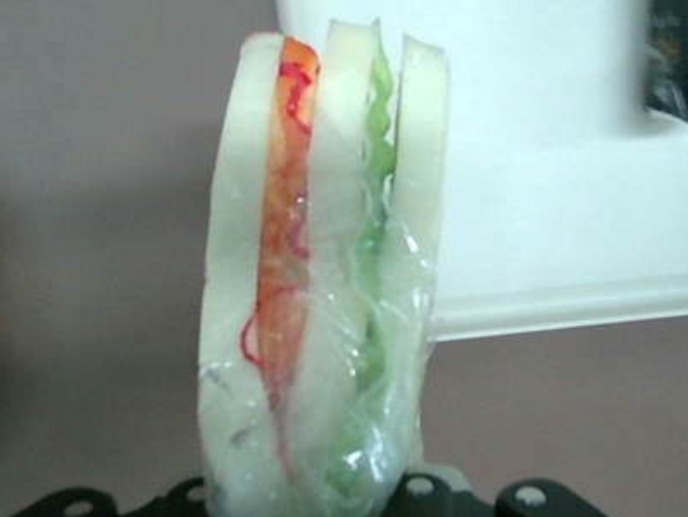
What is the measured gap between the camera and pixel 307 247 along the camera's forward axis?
0.370 feet

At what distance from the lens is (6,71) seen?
34.0 cm

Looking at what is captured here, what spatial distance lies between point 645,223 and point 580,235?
3.4cm

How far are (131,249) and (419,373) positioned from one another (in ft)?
0.911

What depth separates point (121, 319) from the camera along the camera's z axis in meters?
0.372

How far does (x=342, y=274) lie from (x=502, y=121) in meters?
0.236

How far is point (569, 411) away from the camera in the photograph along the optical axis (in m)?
0.366

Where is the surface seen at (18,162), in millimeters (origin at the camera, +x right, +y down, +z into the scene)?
(-163, -49, 352)

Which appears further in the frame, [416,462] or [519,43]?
[519,43]

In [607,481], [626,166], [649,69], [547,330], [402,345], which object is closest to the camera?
[402,345]

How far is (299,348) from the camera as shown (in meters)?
0.108

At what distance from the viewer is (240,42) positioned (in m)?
0.326

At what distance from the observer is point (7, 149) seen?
1.151 ft

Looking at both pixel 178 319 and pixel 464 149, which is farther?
pixel 178 319

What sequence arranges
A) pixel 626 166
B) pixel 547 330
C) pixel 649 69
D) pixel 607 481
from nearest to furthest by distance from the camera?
pixel 649 69
pixel 626 166
pixel 547 330
pixel 607 481

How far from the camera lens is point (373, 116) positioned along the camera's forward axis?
122 mm

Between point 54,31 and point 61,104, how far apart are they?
35 mm

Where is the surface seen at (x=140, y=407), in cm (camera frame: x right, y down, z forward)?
(-11.0, 8.1, 38.6)

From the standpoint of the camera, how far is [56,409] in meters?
0.390

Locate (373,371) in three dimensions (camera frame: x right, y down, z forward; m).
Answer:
(0.005, 0.018, 0.108)

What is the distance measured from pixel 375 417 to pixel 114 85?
0.282 meters
